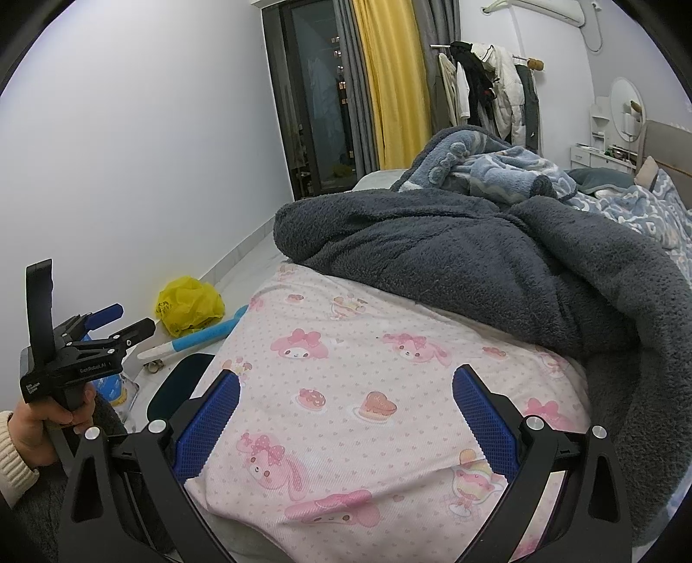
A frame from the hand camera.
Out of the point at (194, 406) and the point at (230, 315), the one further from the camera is the point at (230, 315).
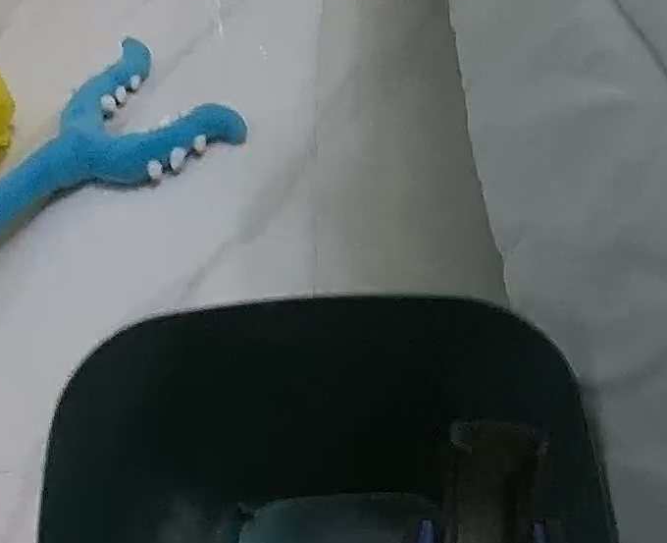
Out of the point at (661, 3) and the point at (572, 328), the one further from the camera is the point at (572, 328).
